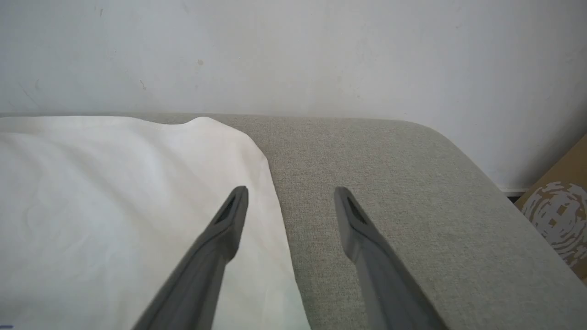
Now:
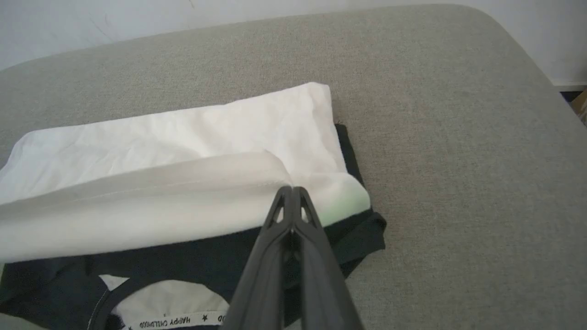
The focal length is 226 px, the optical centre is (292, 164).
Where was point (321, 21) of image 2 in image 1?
[281, 125]
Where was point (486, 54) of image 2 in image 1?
[456, 181]
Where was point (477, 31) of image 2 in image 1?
[440, 154]
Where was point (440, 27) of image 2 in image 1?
[404, 146]
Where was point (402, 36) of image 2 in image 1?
[368, 153]
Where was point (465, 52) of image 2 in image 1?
[435, 178]
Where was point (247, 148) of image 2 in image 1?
out of view
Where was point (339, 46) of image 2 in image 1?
[301, 159]
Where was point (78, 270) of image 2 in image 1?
out of view
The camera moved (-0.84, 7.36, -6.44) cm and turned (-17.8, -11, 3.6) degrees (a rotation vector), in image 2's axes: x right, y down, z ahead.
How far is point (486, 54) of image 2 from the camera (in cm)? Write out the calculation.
Same point in image 1: (456, 181)
Lens distortion: too large to triangulate
Depth ≈ 28.2 cm
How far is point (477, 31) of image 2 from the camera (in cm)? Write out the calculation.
Same point in image 1: (440, 154)
Lens distortion: too large to triangulate
Depth ≈ 31.1 cm
